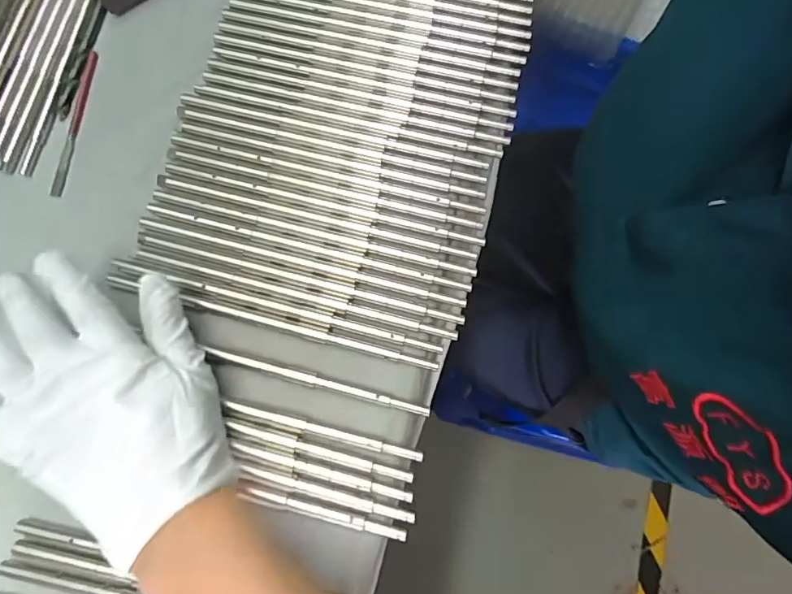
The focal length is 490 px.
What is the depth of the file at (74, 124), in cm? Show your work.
Edges: (93, 51), (54, 197)
Physical size ≈ 10.6 cm
Size in the image = √((93 - 54)² + (197 - 51)²) = 151 px
Depth = focal length × physical size / size in the image = 490 × 10.6 / 151 = 34.4 cm
